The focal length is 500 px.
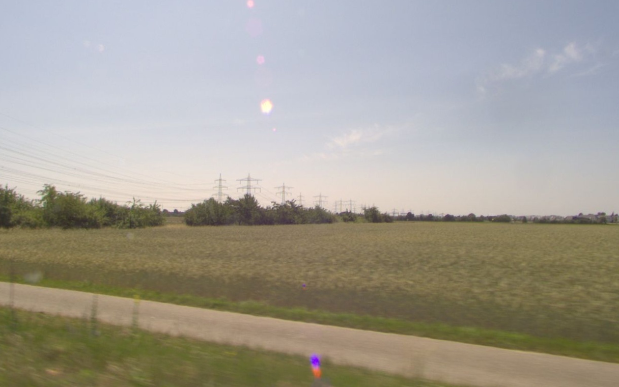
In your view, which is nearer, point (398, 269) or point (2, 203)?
point (398, 269)

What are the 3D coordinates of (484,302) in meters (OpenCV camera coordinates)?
(3.83, 2.30, 11.19)

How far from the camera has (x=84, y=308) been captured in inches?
513

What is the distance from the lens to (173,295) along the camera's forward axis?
14.8 metres

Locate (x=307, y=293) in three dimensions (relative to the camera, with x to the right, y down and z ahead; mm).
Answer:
(-77, 2586, 13526)

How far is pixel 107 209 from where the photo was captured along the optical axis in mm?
59194

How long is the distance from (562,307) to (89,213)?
5274cm

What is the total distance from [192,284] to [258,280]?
209cm

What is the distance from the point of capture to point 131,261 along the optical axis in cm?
1701

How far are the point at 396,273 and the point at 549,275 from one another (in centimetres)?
436

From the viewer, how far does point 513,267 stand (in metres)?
17.0

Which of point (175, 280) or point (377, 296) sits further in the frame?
point (175, 280)

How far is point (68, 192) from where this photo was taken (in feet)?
169

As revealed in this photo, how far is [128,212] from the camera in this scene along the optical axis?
6001 cm

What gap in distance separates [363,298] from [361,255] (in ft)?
26.6

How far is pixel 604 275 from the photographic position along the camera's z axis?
1528cm

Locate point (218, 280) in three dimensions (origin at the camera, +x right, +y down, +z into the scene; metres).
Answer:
(-2.83, 2.56, 15.23)

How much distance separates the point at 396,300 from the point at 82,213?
158 feet

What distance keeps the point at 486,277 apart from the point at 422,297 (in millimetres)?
3434

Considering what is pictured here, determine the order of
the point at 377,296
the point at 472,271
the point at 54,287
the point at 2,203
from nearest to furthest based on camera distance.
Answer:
1. the point at 377,296
2. the point at 472,271
3. the point at 54,287
4. the point at 2,203

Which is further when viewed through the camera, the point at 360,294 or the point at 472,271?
the point at 472,271

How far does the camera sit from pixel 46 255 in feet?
64.7

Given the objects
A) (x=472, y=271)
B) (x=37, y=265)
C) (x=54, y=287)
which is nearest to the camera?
(x=472, y=271)
